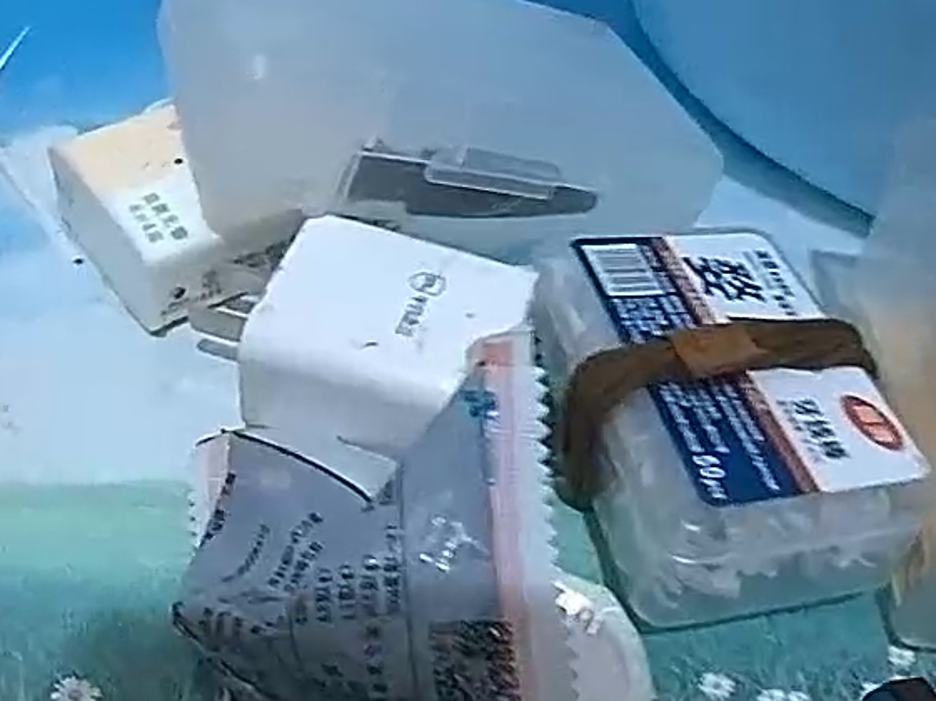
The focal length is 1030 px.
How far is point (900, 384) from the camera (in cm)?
17.9
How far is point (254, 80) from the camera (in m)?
0.166
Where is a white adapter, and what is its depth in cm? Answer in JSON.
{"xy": [357, 339], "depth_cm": 17.0}
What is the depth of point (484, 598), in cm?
13.4
